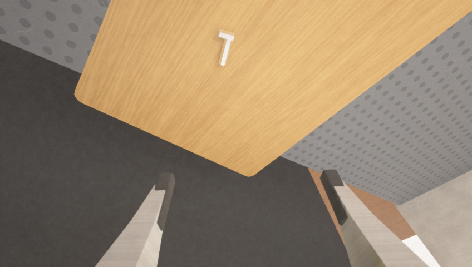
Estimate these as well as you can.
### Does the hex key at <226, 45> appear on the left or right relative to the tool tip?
left

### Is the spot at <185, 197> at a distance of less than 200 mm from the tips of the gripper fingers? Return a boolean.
false

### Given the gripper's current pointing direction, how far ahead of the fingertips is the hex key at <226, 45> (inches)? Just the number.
7

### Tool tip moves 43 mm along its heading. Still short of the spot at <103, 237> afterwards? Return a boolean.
true

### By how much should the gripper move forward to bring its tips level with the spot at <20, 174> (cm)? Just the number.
16

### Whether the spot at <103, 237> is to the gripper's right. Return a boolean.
false

